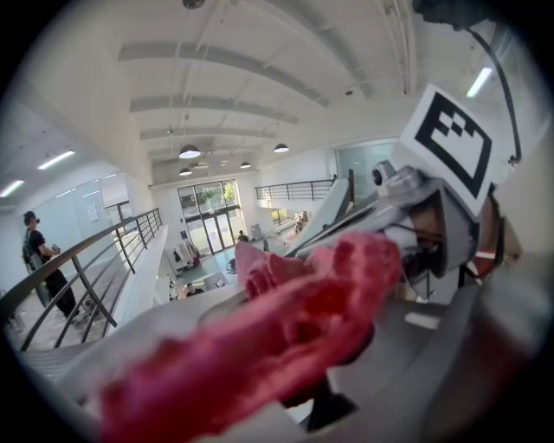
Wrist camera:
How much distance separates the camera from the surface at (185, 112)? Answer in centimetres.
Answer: 249.4 cm
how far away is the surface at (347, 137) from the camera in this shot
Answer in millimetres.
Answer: 3514 mm
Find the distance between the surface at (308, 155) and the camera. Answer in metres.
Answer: 4.949 m
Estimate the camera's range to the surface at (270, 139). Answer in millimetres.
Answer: 5831 mm
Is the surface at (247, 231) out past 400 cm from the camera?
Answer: Yes
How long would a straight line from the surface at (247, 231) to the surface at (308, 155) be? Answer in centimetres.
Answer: 575.9 cm
